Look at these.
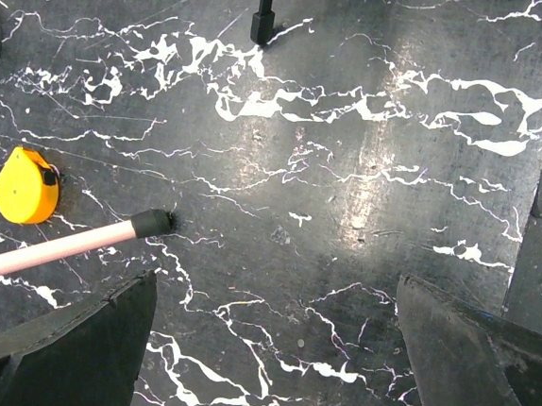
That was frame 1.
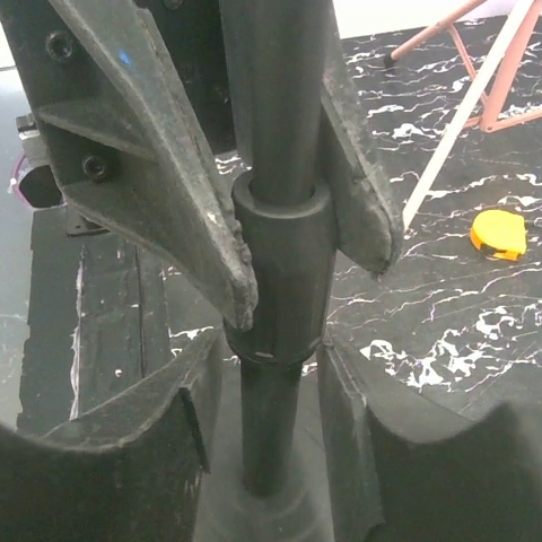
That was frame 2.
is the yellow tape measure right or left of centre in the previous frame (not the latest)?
left

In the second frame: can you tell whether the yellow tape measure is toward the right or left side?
right

